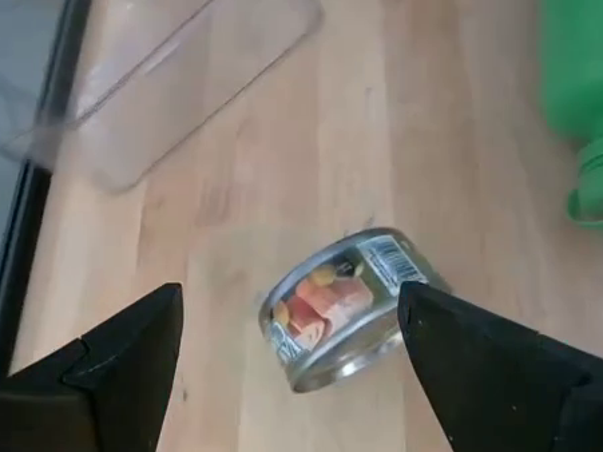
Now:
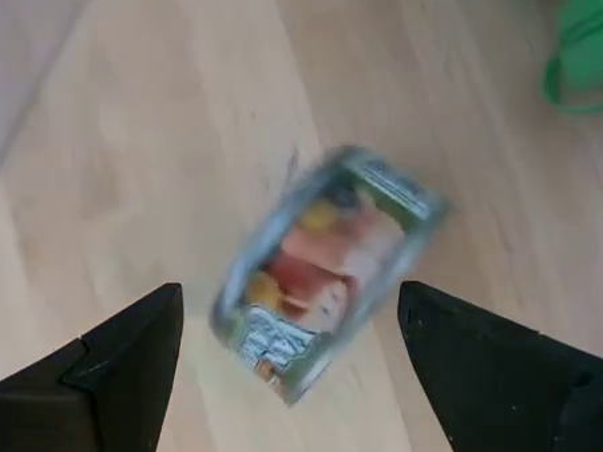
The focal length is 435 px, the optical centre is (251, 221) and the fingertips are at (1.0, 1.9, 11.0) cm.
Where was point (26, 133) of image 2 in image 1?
[179, 154]
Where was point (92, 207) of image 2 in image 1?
[206, 219]
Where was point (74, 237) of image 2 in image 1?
[184, 237]
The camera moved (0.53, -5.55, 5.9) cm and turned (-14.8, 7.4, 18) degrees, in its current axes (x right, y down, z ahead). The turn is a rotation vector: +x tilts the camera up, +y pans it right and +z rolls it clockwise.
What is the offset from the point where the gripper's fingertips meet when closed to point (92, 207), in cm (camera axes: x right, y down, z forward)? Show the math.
Match in image 1: (206, 219)
Lens distortion: small
With the camera's turn undone = (206, 219) rotated by (14.8, -7.4, -18) degrees = (130, 129)
Parallax in y = 129 − 207 = -78 px
Pixels from centre = 129 − 221 = -92 px
Depth = (focal length × move down − pixels from centre × move ahead) ÷ parallax = (435 × (-5.55) − (-92) × 5.9) ÷ (-78) = (-2414.25 − (-542.8)) ÷ (-78) = -1871.45 ÷ (-78) = 24.0 cm
Right of the camera = (x − centre x) × depth ÷ focal length = (92 − 251) × 24.0 ÷ 435 = -8.8 cm
Down from the camera = (y − centre y) × depth ÷ focal length = (207 − 221) × 24.0 ÷ 435 = -0.8 cm
From the fingertips = (right, down, depth) − fingertips = (-8.8, -0.8, 24.0) − (1.0, 1.9, 11.0) = (-9.8, -2.7, 13.0) cm
Between the fingers? no
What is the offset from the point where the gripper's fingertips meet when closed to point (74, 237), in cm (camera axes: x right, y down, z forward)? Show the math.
Match in image 1: (184, 237)
Lens distortion: small
With the camera's turn undone = (184, 237) rotated by (14.8, -7.4, -18) degrees = (115, 154)
Parallax in y = 154 − 237 = -83 px
Pixels from centre = 154 − 221 = -67 px
Depth = (focal length × move down − pixels from centre × move ahead) ÷ parallax = (435 × (-5.55) − (-67) × 5.9) ÷ (-83) = (-2414.25 − (-395.3)) ÷ (-83) = -2018.95 ÷ (-83) = 24.3 cm
Right of the camera = (x − centre x) × depth ÷ focal length = (74 − 251) × 24.3 ÷ 435 = -9.9 cm
Down from the camera = (y − centre y) × depth ÷ focal length = (237 − 221) × 24.3 ÷ 435 = 0.9 cm
From the fingertips = (right, down, depth) − fingertips = (-9.9, 0.9, 24.3) − (1.0, 1.9, 11.0) = (-10.9, -1.0, 13.3) cm
Between the fingers? no
